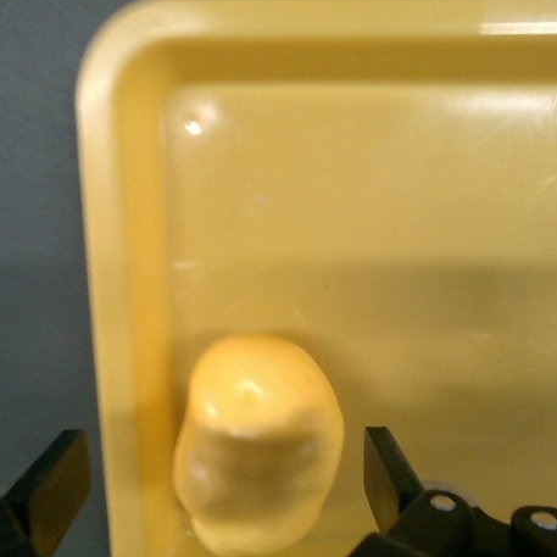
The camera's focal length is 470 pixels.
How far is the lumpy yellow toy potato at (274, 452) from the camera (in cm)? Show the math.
Actual size ≈ 6.8 cm
Edges: (181, 432), (338, 467)
Apparent size = sqrt((338 - 181)^2 + (467 - 432)^2) = 161 px
Distance from the camera = focal length * actual size / apparent size = 470 * 6.8 / 161 = 19.9 cm
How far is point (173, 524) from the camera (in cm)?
23.0
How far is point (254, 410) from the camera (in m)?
0.185
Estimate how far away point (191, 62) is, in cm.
18.5
